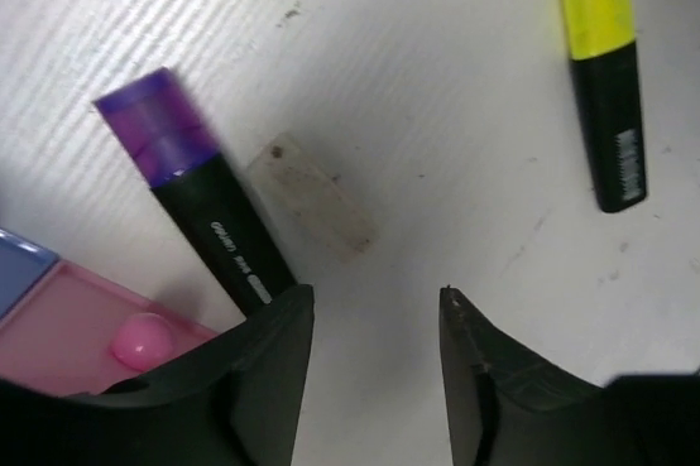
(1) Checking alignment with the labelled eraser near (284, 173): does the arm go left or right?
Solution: left
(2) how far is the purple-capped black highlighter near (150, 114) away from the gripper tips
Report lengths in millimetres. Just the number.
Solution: 94
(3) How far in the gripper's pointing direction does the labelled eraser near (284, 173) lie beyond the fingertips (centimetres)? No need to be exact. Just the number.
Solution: 5
